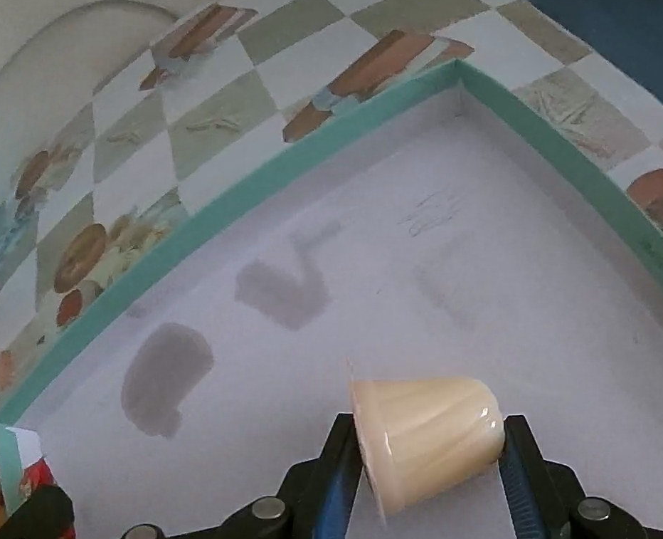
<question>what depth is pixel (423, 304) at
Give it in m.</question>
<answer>0.147 metres.</answer>
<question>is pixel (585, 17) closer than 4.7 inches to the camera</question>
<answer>No.</answer>
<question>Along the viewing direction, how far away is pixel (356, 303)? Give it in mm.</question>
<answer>156 millimetres.</answer>
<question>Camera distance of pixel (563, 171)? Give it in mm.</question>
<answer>132 millimetres.</answer>
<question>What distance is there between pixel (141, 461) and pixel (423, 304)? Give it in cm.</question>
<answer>13.4 centimetres.</answer>
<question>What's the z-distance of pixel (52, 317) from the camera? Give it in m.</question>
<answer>0.227 metres.</answer>
